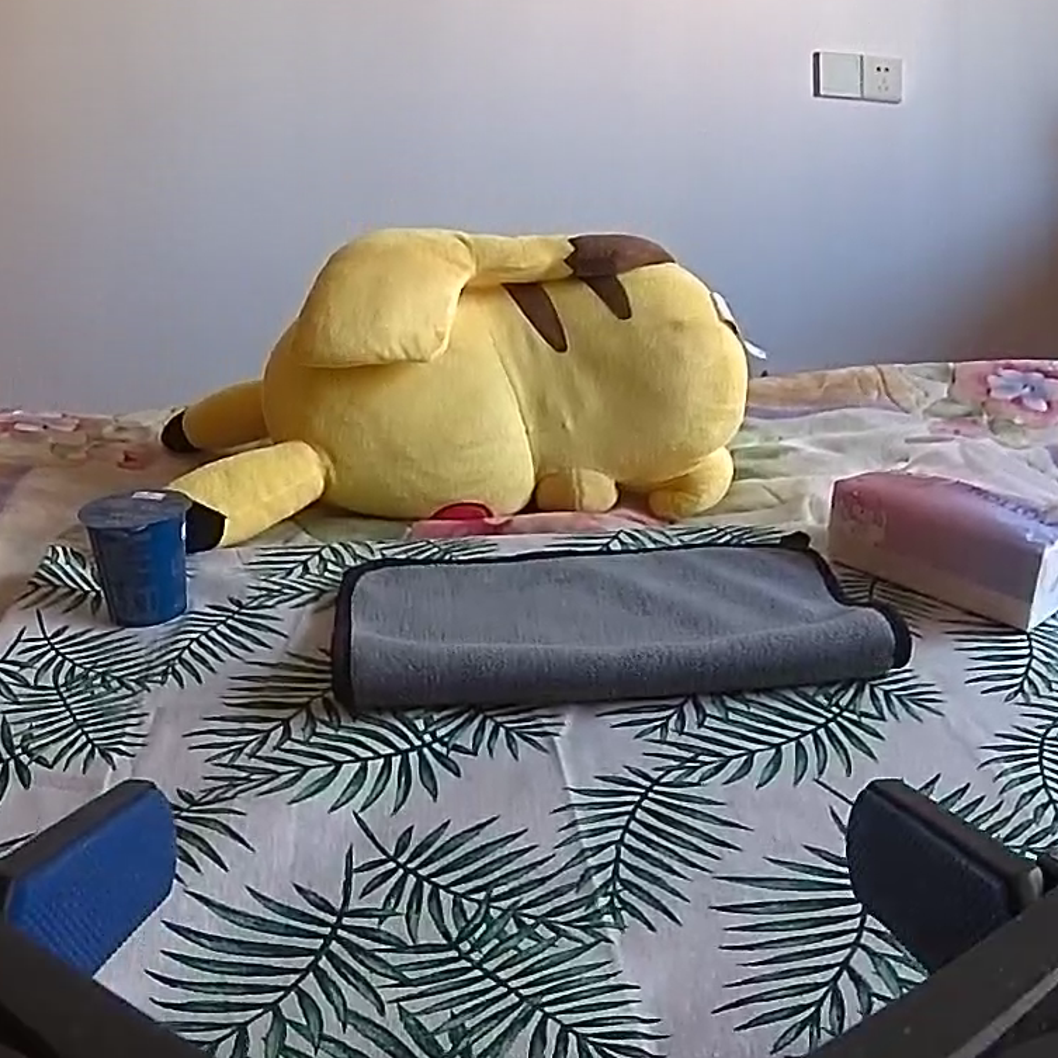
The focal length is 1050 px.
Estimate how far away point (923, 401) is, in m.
1.11
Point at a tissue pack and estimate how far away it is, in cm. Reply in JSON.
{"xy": [967, 545], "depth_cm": 60.0}
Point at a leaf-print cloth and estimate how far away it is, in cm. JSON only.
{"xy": [370, 840], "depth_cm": 41.0}
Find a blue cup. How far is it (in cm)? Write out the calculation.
Location: (138, 559)
Edges: (134, 492), (134, 627)
Size in the image = 627 - 492 = 135 px
Physical size ~ 8.0 cm
Depth = focal length * physical size / size in the image = 1050 * 8.0 / 135 = 62.2 cm
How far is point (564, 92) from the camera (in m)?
1.70
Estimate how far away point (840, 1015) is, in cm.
30.5
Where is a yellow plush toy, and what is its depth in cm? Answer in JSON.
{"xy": [510, 391], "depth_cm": 80.7}
